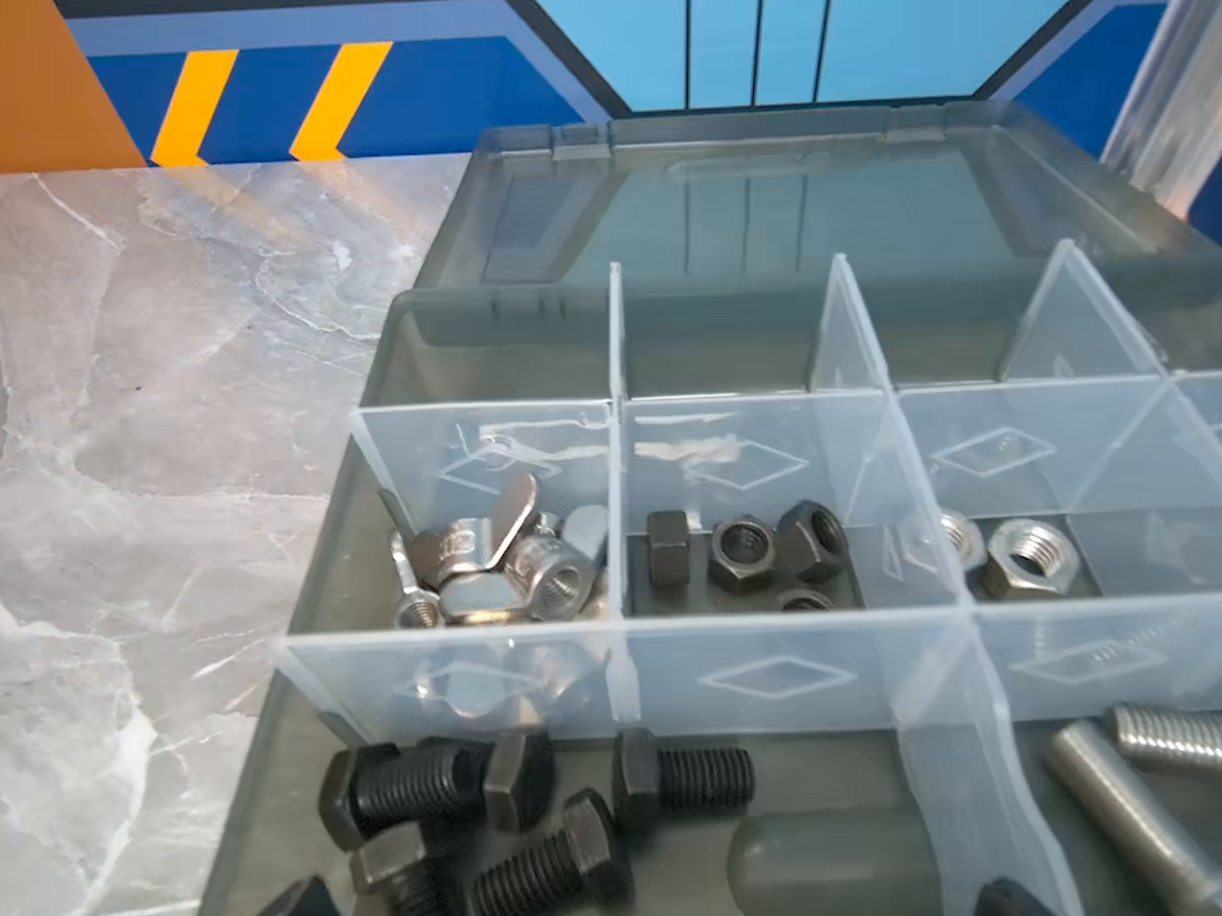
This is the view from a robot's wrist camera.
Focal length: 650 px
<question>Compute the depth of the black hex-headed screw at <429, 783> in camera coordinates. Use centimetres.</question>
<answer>I'd say 14.7 cm.</answer>
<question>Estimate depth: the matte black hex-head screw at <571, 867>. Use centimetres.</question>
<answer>Maybe 14.6 cm.</answer>
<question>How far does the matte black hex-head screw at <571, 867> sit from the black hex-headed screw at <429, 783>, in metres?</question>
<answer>It comes to 0.036 m.</answer>
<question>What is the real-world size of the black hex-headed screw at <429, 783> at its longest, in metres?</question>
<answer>Around 0.030 m, longest side.</answer>
